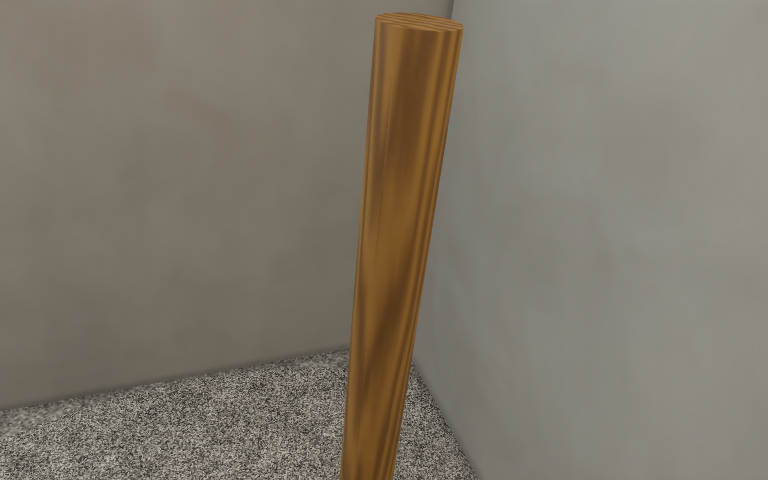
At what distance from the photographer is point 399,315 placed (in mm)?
551

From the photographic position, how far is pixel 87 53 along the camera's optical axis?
4.981 feet

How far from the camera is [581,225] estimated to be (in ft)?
4.288

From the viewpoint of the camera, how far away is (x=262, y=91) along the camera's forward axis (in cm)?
173.5

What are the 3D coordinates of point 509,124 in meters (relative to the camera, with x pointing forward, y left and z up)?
(1.536, -0.341, 0.314)

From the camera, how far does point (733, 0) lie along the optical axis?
0.907m

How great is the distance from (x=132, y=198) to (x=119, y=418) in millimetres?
827

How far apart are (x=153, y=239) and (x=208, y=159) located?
1.099ft

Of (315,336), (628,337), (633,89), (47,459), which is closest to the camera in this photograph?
(633,89)

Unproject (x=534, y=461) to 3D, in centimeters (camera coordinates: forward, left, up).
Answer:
(160.3, -42.7, -62.9)

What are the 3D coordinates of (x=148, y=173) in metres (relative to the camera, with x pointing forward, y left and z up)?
(1.744, 0.727, 0.205)

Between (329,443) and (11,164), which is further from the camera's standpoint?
(329,443)

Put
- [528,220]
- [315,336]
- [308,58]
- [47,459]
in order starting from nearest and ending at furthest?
[528,220], [308,58], [47,459], [315,336]

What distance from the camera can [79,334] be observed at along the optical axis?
6.406ft

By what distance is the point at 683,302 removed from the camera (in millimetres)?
1062

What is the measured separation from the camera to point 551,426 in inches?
59.30

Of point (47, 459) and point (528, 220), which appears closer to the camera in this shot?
point (528, 220)

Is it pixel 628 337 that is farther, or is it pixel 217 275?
pixel 217 275

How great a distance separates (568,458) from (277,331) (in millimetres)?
1221

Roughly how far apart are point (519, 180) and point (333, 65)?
27.42 inches

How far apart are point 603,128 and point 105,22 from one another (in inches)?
50.62

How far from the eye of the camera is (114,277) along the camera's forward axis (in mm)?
1887

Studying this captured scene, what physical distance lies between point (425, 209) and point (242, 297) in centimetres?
172.5
